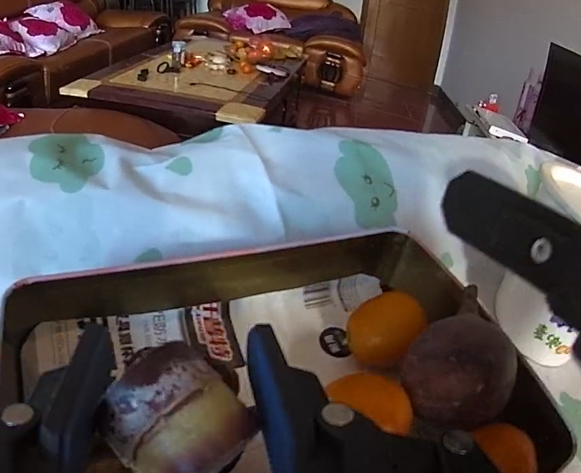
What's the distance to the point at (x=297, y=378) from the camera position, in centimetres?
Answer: 9.1 centimetres
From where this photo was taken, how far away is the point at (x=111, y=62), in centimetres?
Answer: 233.1 centimetres
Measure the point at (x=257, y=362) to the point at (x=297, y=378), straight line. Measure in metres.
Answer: 0.013 metres
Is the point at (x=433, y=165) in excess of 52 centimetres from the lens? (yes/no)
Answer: No
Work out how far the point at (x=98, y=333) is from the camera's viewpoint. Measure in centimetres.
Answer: 9.4 centimetres
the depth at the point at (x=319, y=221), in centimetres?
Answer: 22.5 centimetres
